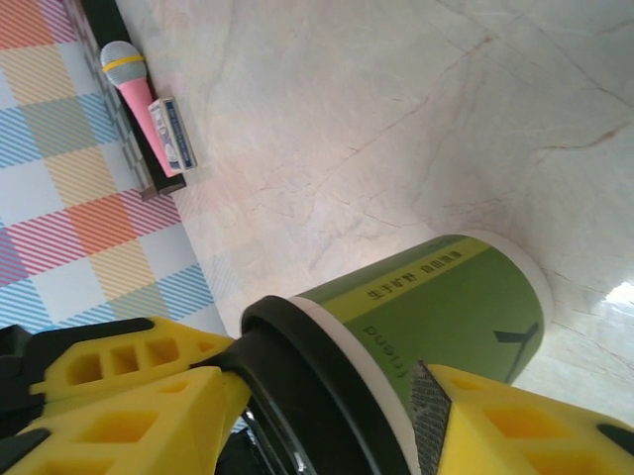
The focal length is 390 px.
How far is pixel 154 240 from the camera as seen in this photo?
0.725 meters

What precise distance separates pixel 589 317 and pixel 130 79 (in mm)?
538

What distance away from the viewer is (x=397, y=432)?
10.2 cm

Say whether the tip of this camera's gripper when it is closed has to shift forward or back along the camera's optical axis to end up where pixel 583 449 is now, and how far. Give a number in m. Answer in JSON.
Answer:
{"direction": "back", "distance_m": 0.036}

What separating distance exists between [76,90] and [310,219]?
59.0cm

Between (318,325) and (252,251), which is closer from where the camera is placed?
(318,325)

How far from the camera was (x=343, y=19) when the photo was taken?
19.8cm

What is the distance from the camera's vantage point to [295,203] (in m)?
0.316

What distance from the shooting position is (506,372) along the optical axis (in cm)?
14.0

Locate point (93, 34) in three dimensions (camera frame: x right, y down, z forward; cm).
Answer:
(-29.3, -27.4, 51.6)

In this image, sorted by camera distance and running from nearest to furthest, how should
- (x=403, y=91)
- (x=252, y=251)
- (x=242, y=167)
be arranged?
(x=403, y=91) < (x=242, y=167) < (x=252, y=251)

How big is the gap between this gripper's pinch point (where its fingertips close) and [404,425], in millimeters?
29

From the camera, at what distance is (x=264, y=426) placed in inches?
5.53

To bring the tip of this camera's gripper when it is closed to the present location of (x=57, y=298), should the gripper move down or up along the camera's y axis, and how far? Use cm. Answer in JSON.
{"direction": "down", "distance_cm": 6.5}

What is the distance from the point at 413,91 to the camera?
0.180 metres

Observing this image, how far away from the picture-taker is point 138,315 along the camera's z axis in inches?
27.96

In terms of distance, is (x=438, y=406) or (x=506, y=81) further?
(x=506, y=81)

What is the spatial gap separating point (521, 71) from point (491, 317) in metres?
0.088

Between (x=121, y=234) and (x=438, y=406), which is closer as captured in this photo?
(x=438, y=406)

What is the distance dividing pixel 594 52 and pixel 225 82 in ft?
0.936

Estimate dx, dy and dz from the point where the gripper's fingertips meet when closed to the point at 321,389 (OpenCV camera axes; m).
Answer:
(0.001, 0.005, 0.011)

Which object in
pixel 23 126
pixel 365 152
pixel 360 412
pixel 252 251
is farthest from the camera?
pixel 23 126

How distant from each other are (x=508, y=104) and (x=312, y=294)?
10.3 centimetres

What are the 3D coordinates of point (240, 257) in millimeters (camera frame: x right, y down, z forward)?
(-91, 24, 494)

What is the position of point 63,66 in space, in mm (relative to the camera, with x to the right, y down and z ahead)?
(-422, -292, 654)

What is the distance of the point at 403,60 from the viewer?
0.583ft

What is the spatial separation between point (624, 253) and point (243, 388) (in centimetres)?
14.0
